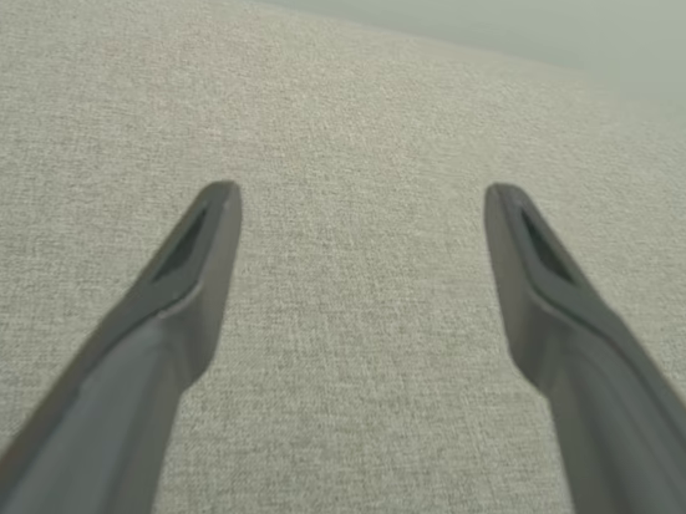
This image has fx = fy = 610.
What's the distance from my viewpoint to the point at 79,29? Give it in mm. Just the number.
282

Distance of the point at 84,37 from the lens? Give it in mm. Just the number.
275

How far away from the viewer does the point at 357,345 sit? Give it in mm. Just the number.
201

Identify whichever of the point at 606,372 and the point at 519,464 lies farther from the camera.
point at 519,464

Which is farther out, the point at 14,230 or the point at 478,6?
point at 478,6

Taking depth into account, what's the distance between the point at 84,37 and the point at 519,464? Give it in mm. Just the number.
256

Distance of the point at 79,29 relative to the point at 478,6? Give it in mm. Just the number.
577

